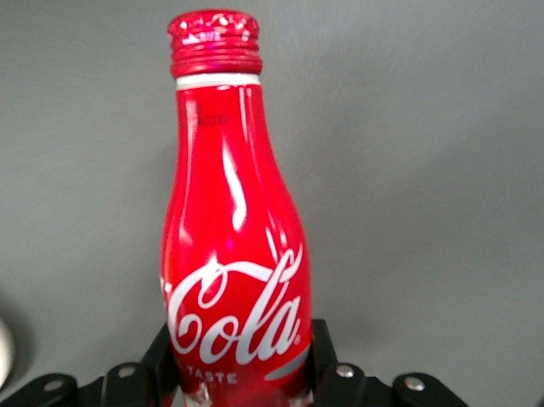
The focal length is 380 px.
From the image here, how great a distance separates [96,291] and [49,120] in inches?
3.88

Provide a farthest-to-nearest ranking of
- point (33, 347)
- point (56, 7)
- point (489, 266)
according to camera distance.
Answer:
point (489, 266), point (33, 347), point (56, 7)

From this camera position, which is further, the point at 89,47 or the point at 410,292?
the point at 410,292

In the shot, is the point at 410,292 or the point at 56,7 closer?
the point at 56,7

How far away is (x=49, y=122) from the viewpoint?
0.200m

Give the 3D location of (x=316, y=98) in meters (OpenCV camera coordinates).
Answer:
(0.025, -0.060, 0.214)

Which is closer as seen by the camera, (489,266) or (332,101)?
(332,101)

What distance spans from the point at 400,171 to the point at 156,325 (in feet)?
0.564

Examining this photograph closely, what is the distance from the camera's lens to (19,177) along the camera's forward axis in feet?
0.664

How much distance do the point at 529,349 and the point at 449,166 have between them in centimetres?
14.2

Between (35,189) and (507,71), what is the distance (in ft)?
0.918

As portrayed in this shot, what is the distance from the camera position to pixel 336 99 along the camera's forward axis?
0.708 feet

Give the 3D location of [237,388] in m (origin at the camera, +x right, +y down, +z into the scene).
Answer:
(-0.011, 0.057, 0.115)

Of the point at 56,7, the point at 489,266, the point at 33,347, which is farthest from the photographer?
the point at 489,266

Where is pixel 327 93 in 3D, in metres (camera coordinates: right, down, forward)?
(0.032, -0.062, 0.215)

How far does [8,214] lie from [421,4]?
26.0cm

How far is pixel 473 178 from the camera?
0.233 metres

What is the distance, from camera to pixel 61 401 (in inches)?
3.76

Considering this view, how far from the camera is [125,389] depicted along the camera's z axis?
0.318 feet

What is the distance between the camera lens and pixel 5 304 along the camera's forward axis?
0.692 feet

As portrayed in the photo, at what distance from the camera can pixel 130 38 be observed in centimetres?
19.9

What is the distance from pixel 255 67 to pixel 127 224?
13.9cm

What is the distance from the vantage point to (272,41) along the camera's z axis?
0.679 ft
